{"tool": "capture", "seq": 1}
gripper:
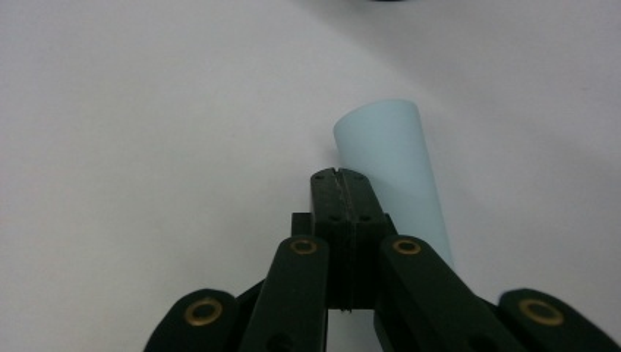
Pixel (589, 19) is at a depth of 13cm.
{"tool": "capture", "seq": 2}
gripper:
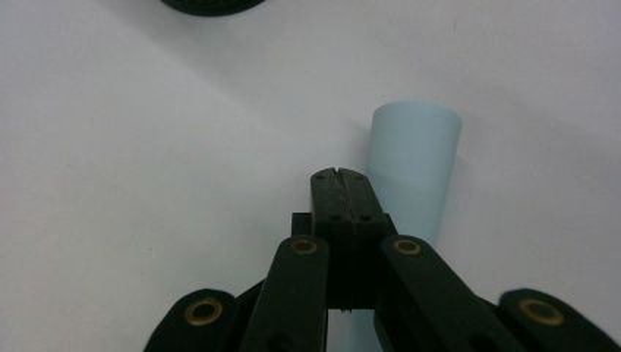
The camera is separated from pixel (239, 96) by 14cm.
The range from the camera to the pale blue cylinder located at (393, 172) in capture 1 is 10cm.
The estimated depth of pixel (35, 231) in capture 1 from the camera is 14cm.
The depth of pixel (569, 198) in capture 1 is 11cm.
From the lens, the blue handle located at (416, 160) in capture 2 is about 13cm away.
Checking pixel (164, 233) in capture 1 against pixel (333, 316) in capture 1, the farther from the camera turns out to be pixel (164, 233) in capture 1.
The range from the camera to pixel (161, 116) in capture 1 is 15cm.
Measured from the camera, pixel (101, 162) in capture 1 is 15cm away.
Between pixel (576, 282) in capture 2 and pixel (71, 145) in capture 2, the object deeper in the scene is pixel (71, 145) in capture 2.
